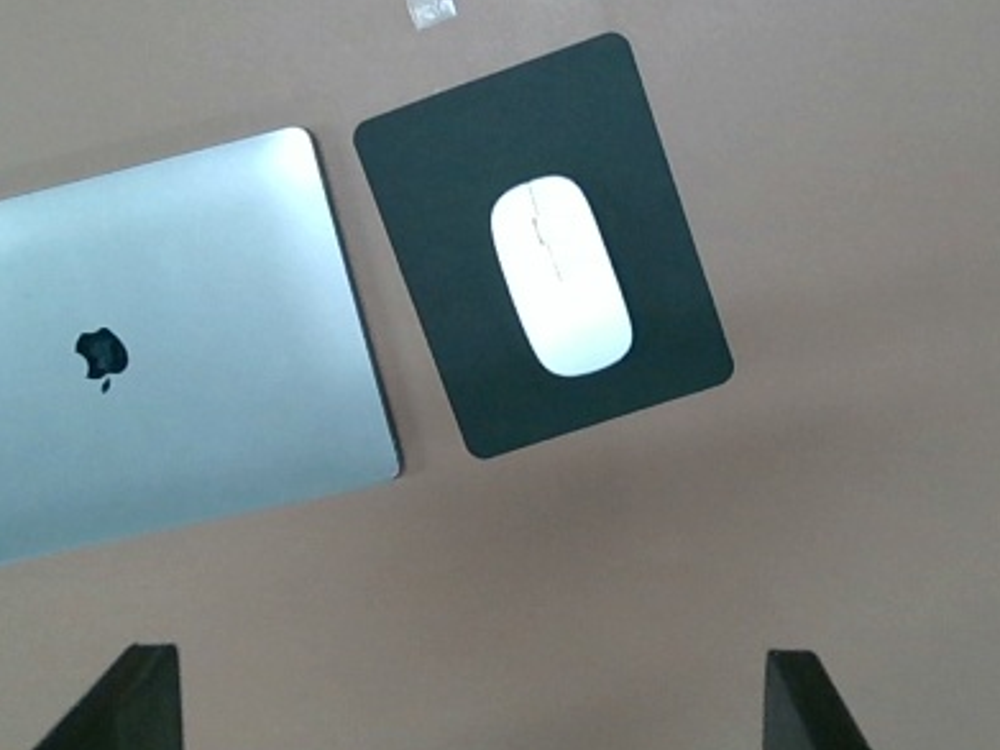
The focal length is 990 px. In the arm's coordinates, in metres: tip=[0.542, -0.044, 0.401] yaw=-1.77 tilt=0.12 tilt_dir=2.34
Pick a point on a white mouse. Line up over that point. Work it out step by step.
White mouse: at (548, 241)
Where the gripper would land: (569, 271)
Gap right in the picture ~ -0.012 m
Gap up in the picture ~ 0.017 m
Picture right, in the arm's axes = (cos(yaw), sin(yaw)) = (cos(-1.77), sin(-1.77)) = (-0.198, -0.980)
Picture up, in the arm's axes = (-sin(yaw), cos(yaw)) = (0.980, -0.198)
Move = gap right * picture right + gap up * picture up = -0.012 * (-0.198, -0.980) + 0.017 * (0.980, -0.198) = (0.019, 0.008) m
Target = tip + move = (0.542, -0.044) + (0.019, 0.008) = (0.561, -0.036) m
Distance to move = sqrt(0.019**2 + 0.008**2) = 0.021 m
Lined up to begin with (within 0.02 m)? 0.021 >= 0.02, so no
